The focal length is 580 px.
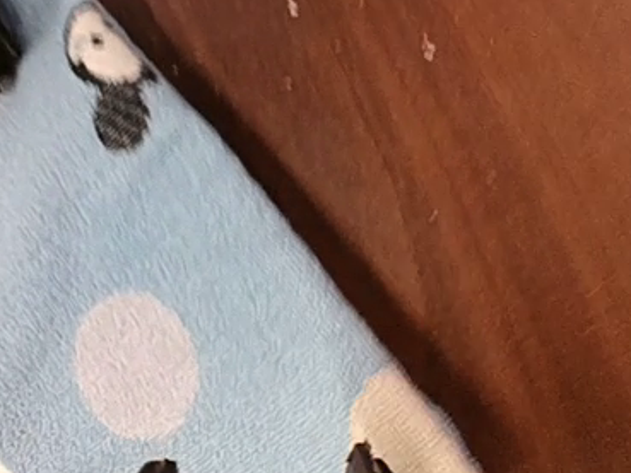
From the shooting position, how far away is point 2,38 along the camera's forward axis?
18.0cm

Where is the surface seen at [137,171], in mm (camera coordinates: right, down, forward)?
(-55, -20, 174)

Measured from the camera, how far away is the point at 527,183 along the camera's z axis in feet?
0.510

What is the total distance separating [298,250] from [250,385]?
0.041 metres

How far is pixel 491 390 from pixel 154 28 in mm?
161

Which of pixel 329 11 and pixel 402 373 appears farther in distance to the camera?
pixel 329 11

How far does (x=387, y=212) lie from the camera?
16.4 centimetres

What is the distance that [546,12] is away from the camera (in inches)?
6.23

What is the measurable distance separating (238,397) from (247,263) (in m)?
0.039

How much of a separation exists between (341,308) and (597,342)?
7.2 centimetres

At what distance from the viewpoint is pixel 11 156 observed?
0.605ft

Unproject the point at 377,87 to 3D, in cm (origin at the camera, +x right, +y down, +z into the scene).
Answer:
(1.9, -4.4, 16.9)

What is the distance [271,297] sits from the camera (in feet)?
0.532

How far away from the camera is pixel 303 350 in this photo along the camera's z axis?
158mm

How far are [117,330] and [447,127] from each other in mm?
117

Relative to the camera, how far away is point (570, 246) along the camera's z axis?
0.495 feet

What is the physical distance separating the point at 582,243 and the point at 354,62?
0.086 m

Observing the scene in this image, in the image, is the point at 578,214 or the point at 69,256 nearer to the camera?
the point at 578,214

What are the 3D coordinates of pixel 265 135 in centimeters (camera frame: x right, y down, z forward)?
(-1.5, -3.1, 17.5)

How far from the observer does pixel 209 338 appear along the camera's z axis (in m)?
0.165
